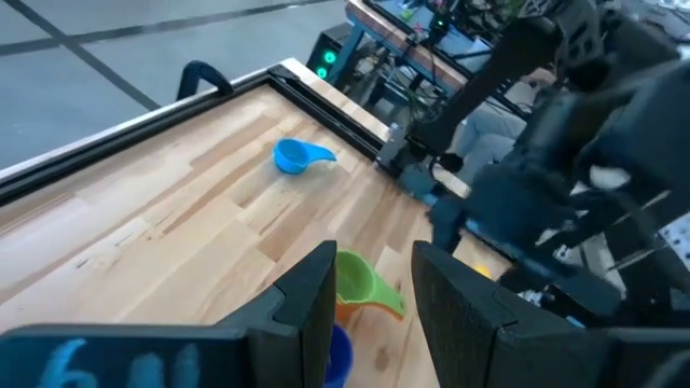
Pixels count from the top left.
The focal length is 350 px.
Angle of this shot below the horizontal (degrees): 39
